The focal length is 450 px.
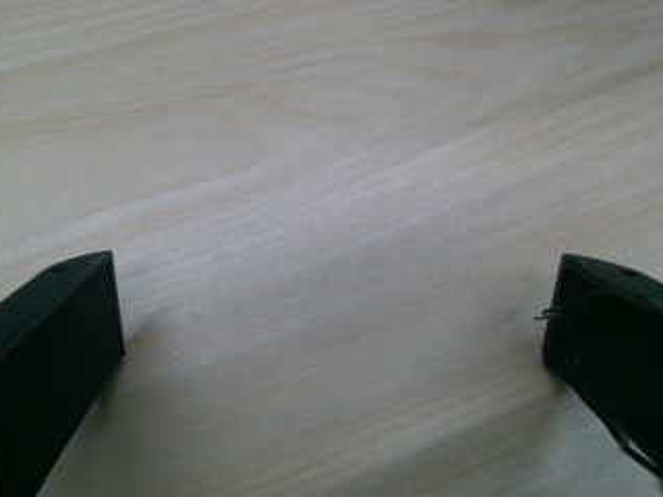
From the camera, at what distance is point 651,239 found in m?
0.117

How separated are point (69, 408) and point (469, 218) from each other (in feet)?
0.314

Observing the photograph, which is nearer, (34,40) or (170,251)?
(170,251)

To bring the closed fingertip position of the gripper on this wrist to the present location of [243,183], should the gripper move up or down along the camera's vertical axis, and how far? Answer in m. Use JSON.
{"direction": "up", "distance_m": 0.025}

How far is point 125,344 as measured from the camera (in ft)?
0.314

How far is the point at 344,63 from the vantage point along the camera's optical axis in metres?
0.139

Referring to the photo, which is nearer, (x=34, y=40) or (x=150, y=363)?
(x=150, y=363)

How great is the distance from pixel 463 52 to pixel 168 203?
10.1 cm

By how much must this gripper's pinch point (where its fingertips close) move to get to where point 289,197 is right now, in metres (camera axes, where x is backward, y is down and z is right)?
(-0.001, -0.021, -0.011)

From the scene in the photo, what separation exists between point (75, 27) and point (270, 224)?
0.326 ft

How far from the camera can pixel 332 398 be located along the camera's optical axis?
94 millimetres

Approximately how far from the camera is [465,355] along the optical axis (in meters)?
0.100

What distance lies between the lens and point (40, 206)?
0.109 meters

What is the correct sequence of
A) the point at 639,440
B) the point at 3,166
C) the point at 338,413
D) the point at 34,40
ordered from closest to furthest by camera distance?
the point at 639,440 < the point at 338,413 < the point at 3,166 < the point at 34,40

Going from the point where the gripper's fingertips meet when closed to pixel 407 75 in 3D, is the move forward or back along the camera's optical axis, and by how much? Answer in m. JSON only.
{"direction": "forward", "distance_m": 0.024}

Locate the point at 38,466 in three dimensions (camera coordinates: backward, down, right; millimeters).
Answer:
(-59, 30, -41)

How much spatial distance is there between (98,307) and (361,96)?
0.094m

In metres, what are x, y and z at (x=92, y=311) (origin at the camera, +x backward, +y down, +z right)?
(-0.073, 0.011, -0.041)

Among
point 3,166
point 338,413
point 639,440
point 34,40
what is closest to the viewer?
point 639,440

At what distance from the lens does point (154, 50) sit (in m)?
0.137

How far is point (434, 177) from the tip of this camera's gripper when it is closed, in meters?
0.039

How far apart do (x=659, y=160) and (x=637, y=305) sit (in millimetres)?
81

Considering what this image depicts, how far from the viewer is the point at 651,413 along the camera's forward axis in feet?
0.225

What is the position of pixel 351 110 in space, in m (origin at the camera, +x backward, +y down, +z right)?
(-0.130, -0.040, 0.005)

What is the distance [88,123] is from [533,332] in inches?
5.03

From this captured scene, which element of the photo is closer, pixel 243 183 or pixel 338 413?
pixel 338 413

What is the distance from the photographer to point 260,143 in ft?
0.402
